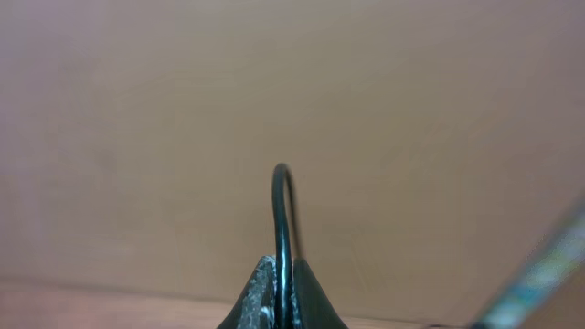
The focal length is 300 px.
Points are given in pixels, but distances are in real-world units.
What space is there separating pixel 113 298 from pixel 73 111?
367mm

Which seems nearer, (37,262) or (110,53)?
(110,53)

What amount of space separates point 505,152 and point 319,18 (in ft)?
0.968

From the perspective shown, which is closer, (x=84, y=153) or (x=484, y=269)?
(x=84, y=153)

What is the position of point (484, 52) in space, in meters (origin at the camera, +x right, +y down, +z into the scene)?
(0.215, -0.121, 0.323)

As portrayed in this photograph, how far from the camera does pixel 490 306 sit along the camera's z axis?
57.2cm

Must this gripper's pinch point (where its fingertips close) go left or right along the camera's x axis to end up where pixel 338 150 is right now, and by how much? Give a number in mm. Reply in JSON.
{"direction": "right", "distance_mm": 65}

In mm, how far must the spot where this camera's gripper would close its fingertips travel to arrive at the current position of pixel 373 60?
298

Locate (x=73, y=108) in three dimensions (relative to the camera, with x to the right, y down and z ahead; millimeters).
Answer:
(-279, -70, 379)

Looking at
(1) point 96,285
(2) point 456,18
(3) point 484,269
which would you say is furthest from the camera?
(1) point 96,285

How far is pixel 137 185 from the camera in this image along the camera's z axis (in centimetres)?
43.9

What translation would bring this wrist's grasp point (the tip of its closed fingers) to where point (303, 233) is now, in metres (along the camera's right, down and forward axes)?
(0.023, 0.078, 0.381)

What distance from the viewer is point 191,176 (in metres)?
0.427

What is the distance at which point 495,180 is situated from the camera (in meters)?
0.407

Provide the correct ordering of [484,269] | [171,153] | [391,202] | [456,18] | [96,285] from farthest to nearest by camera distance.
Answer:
[96,285] > [484,269] > [391,202] > [171,153] > [456,18]

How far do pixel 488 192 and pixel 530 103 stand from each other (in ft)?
0.432

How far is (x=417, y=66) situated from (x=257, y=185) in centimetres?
25.6

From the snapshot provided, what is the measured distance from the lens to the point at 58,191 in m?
0.449

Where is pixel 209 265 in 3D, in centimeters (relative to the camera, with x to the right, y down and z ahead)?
(-14.1, 18.1, 52.2)

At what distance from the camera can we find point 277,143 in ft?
1.290

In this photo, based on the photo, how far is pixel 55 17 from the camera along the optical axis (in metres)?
0.325

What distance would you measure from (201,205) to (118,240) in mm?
176

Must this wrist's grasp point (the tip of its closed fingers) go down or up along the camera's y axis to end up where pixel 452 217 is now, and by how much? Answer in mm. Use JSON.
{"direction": "down", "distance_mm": 49}

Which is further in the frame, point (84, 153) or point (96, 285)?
point (96, 285)

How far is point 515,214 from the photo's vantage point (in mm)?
438

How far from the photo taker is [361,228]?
466mm

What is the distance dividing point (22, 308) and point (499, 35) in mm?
820
